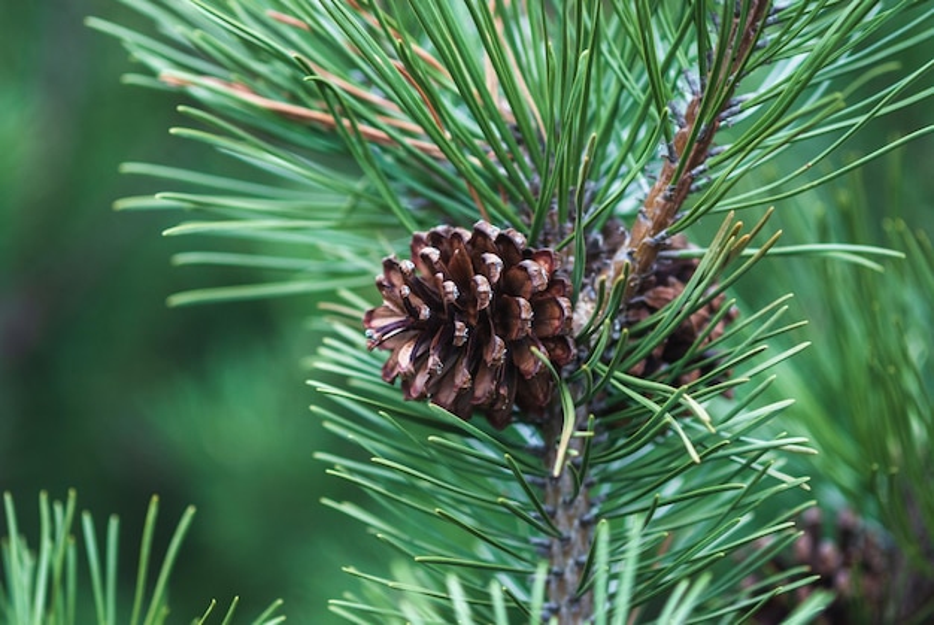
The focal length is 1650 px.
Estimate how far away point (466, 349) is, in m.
0.370
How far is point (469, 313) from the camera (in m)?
0.370
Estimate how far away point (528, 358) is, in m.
0.368
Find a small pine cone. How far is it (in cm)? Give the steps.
Location: (473, 321)
Edges: (376, 285), (573, 357)
Apparent size = √((573 - 376)² + (357 - 285)²) = 210 px
Actual size ≈ 4.7 cm
Distance from the camera = focal length · actual size / apparent size = 1650 · 4.7 / 210 = 36.9 cm
